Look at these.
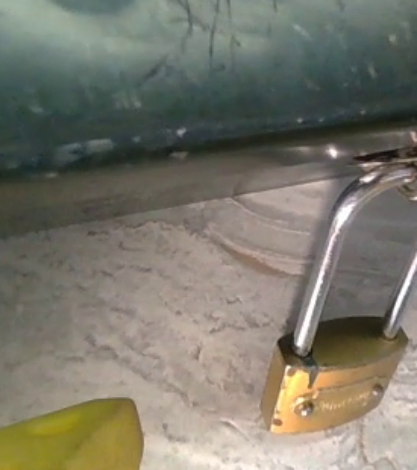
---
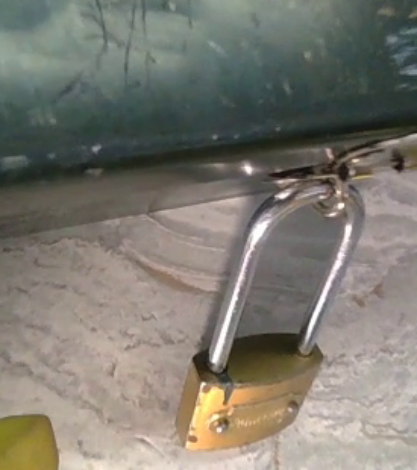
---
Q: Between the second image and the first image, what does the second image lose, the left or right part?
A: left
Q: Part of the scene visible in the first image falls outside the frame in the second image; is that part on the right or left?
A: left
